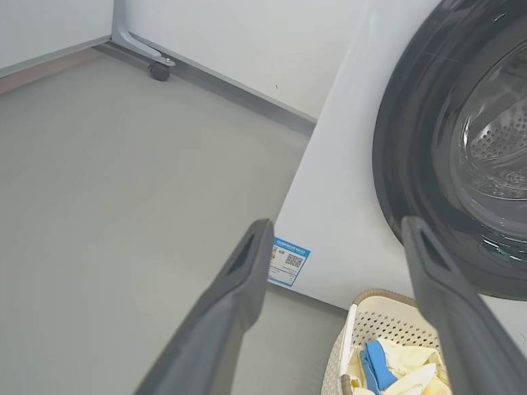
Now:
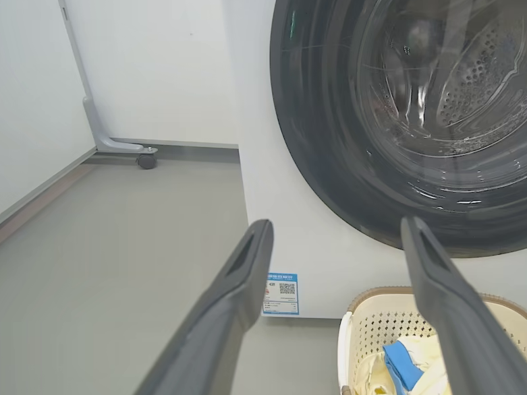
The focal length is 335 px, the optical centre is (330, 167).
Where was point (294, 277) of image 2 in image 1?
[306, 253]
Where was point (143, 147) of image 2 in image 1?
[161, 56]
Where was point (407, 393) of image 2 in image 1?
[381, 392]
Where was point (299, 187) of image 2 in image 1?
[359, 177]
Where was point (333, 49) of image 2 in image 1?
[466, 69]
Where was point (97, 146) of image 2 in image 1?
[112, 35]
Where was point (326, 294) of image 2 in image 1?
[328, 279]
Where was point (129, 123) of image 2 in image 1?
[155, 25]
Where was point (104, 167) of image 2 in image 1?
[110, 59]
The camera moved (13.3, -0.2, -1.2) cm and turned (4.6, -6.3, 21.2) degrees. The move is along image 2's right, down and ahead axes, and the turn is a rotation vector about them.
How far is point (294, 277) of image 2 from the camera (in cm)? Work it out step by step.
Same point in image 1: (306, 253)
Lens distortion: small
Corrected for the turn = (306, 253) rotated by (-4.6, 6.3, -21.2) degrees = (381, 278)
Shift in x = 381 - 294 = 87 px
Pixels from centre = 381 - 330 = 51 px
Depth = (focal length × move right - pixels from centre × move ahead) / shift = (335 × 13.3 - 51 × (-1.2)) / 87 = (4455.5 - (-61.2)) / 87 = 4516.7 / 87 = 51.9 cm
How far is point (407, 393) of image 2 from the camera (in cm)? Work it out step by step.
Same point in image 1: (381, 392)
Lens distortion: small
Corrected for the turn = (381, 392) rotated by (-4.6, 6.3, -21.2) degrees = (515, 398)
Shift in x = 515 - 407 = 108 px
Pixels from centre = 515 - 330 = 185 px
Depth = (focal length × move right - pixels from centre × move ahead) / shift = (335 × 13.3 - 185 × (-1.2)) / 108 = (4455.5 - (-222)) / 108 = 4677.5 / 108 = 43.3 cm
